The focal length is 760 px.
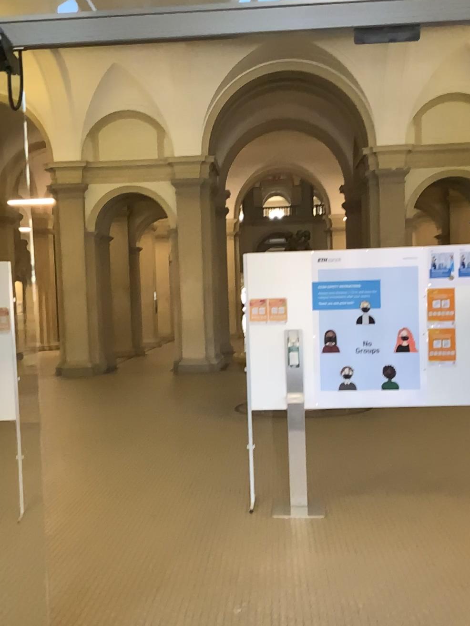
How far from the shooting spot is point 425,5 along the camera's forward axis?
7.86ft

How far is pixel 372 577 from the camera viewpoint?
4.17m

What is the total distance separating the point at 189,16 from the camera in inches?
93.5

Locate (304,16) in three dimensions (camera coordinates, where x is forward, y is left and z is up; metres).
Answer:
(2.38, -0.21, 0.92)

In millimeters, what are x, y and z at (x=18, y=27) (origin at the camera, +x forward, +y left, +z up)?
(2442, 693, 912)

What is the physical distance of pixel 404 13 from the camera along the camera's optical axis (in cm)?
239

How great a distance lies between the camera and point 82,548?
187 inches

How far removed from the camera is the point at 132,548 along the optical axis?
4.76 meters

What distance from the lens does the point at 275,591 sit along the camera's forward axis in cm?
402

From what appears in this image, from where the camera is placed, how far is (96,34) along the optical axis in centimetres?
237

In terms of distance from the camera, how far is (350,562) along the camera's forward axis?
14.5 ft
